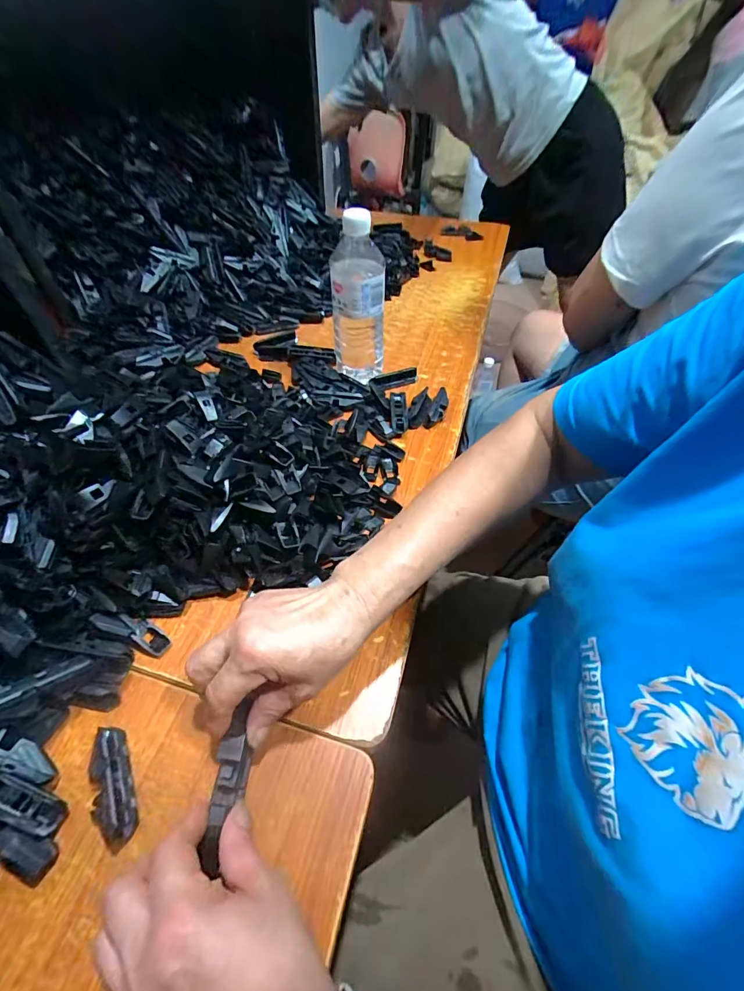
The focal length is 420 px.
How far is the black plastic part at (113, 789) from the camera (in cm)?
28.9
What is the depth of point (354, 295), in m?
0.521
